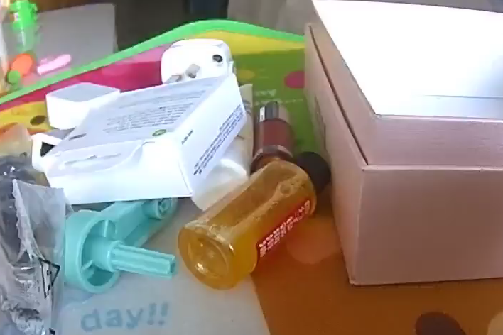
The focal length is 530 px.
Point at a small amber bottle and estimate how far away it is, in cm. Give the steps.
Position in the image: (244, 228)
Endpoints: (237, 189), (278, 243)
Size in the image = sqrt((278 - 237)**2 + (243 - 189)**2) = 68 px
Real size ~ 2.6 cm
Depth = focal length * real size / size in the image = 530 * 2.6 / 68 = 20.3 cm
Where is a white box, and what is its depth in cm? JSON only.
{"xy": [157, 141], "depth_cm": 18.6}
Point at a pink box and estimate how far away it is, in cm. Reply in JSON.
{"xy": [453, 122], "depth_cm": 16.3}
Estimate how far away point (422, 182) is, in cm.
17.3
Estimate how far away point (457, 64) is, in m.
0.34
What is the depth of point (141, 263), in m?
0.18
